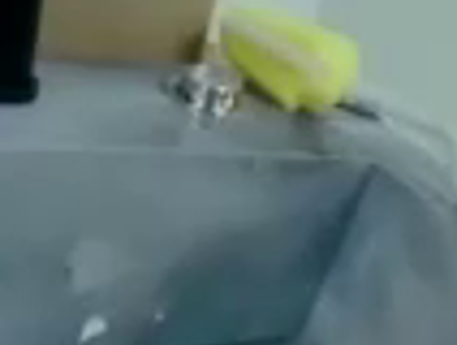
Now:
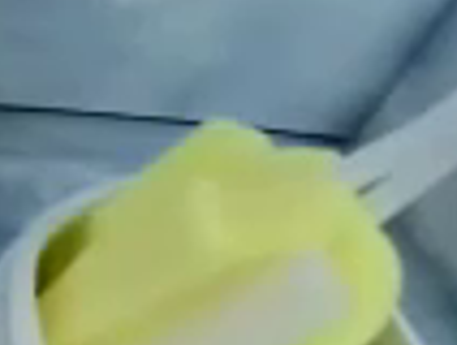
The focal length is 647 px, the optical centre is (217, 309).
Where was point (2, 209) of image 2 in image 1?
out of view
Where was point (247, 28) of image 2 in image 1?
[183, 283]
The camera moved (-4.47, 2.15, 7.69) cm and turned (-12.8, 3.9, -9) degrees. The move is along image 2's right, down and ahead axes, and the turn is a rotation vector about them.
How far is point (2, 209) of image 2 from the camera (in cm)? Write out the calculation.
In image 1: out of view, so can't triangulate
Depth by eye ≈ 21.4 cm
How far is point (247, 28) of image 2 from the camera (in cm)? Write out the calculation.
In image 1: (183, 283)
Lens distortion: too large to triangulate
Depth by eye ≈ 25.1 cm
